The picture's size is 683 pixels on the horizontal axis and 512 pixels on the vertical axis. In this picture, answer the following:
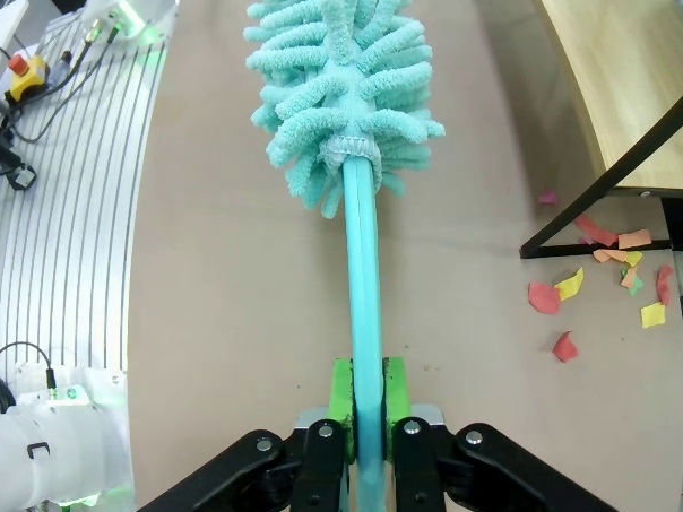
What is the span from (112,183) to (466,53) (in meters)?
0.550

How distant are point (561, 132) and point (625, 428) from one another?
29.0cm

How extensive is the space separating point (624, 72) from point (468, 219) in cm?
19.1

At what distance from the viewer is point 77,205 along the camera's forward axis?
591 mm

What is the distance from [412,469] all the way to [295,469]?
0.097 ft

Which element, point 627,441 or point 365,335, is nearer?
point 365,335

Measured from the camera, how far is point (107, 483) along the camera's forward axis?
390mm

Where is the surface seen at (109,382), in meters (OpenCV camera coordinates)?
(-0.337, 0.183, 0.514)

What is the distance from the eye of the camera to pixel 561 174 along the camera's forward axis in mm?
352

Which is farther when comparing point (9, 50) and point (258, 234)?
point (9, 50)

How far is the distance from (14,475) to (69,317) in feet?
1.107

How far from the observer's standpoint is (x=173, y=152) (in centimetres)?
43.4

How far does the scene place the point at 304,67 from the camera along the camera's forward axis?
0.144m

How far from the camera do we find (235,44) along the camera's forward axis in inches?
18.09

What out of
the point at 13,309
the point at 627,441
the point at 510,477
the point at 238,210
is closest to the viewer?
the point at 510,477

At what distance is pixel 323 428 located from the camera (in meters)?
0.103

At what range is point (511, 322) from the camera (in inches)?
12.94

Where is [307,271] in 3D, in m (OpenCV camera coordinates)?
(-0.031, 0.014, 0.372)

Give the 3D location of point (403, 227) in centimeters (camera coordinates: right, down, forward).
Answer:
(5.5, -2.5, 36.7)

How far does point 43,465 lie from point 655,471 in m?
0.605

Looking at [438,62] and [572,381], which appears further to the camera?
[438,62]

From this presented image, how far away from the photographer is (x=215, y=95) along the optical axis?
1.455 feet

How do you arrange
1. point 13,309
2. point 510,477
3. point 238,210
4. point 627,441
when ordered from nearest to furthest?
1. point 510,477
2. point 627,441
3. point 238,210
4. point 13,309
